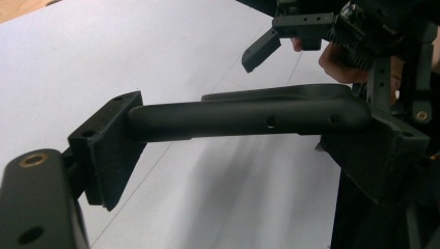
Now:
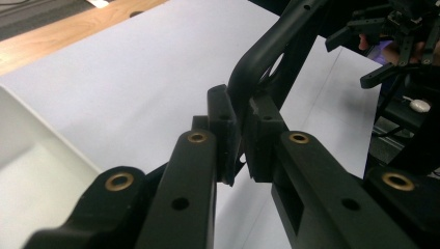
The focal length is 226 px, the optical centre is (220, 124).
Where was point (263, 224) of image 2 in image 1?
out of view
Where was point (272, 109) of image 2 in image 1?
on the gripper
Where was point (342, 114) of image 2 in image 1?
hidden
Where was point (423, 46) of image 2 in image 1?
moved
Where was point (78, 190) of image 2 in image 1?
out of view
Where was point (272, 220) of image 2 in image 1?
out of view
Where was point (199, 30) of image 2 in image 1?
[137, 21]
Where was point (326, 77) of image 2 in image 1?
[293, 70]
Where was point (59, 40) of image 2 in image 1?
out of view
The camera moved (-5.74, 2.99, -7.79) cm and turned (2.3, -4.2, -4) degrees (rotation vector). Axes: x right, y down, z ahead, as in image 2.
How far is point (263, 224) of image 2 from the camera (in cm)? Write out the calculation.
Match in image 1: out of view, so can't triangulate
Estimated depth ≈ 26.2 cm
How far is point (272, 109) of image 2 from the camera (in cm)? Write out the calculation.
Match in image 1: it moves with the camera, so can't triangulate
Estimated depth ≈ 9.4 cm
